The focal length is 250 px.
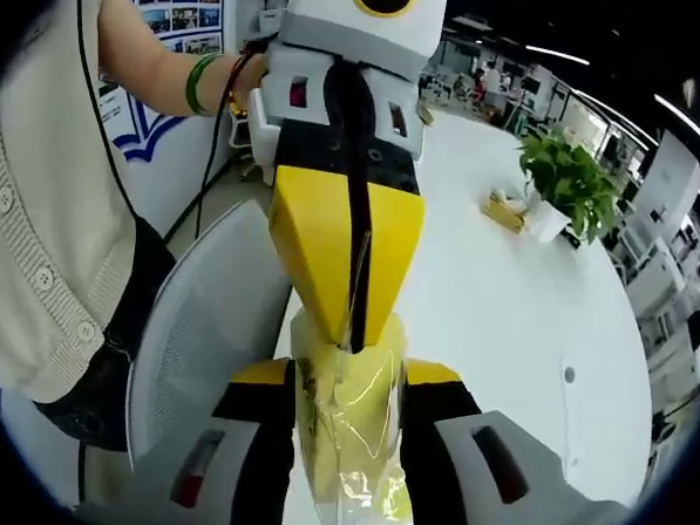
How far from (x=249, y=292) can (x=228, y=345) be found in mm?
91

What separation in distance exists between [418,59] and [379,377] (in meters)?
0.143

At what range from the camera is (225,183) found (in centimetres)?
195.5

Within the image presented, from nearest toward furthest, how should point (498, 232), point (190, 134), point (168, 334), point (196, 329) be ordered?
point (168, 334) → point (196, 329) → point (498, 232) → point (190, 134)

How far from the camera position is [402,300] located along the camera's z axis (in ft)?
1.445

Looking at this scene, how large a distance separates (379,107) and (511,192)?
926 mm

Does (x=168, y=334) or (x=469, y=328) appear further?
(x=469, y=328)

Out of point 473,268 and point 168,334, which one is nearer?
point 168,334

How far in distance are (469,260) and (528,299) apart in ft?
0.580

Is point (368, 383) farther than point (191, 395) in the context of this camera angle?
No

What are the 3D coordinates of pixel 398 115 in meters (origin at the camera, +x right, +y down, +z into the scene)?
(0.021, -0.063, 0.092)

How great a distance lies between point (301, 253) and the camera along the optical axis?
6.1 centimetres

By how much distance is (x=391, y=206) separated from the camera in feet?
0.233

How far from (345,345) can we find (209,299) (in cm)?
30.1

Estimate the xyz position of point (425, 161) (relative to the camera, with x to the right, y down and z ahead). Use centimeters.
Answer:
(27.4, -36.6, 81.5)

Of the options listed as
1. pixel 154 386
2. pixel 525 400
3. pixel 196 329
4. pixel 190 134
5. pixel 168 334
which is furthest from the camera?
pixel 190 134

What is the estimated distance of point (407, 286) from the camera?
18.16 inches

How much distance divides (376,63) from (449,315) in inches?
16.70

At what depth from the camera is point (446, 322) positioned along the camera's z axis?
0.416 meters

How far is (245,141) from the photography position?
68.00 inches

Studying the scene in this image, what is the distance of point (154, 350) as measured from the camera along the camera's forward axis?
201 millimetres

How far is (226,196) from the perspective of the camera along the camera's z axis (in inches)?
72.57

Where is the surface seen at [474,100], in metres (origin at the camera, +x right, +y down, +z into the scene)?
(2.909, -3.710, 4.270)
